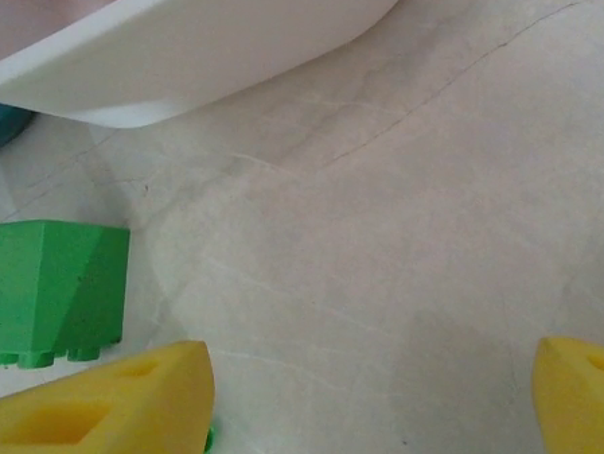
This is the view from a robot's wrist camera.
Operator: If the tall green lego at (50, 279) is the target, which direction of camera turn would correct the aim, left or right?
Robot: left
Operator: To slide the tall green lego at (50, 279) away from the centre of the photo, which side of it should I push, left or right?
Robot: right
